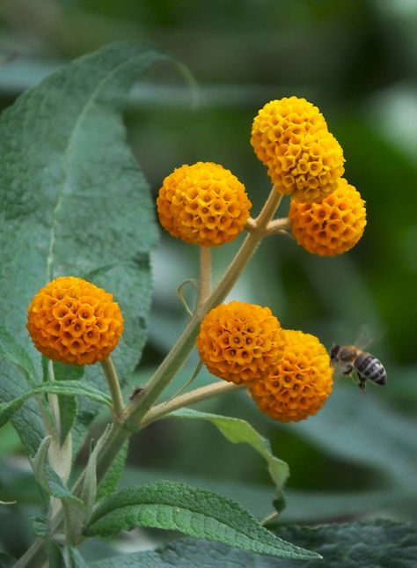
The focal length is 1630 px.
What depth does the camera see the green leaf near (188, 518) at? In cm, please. The depth of the green leaf near (188, 518) is 32.1 centimetres.
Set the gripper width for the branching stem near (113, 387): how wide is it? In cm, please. The branching stem near (113, 387) measures 0.2 centimetres across.
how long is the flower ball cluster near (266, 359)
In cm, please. Measured end to end, the flower ball cluster near (266, 359) is approximately 2.9 centimetres.
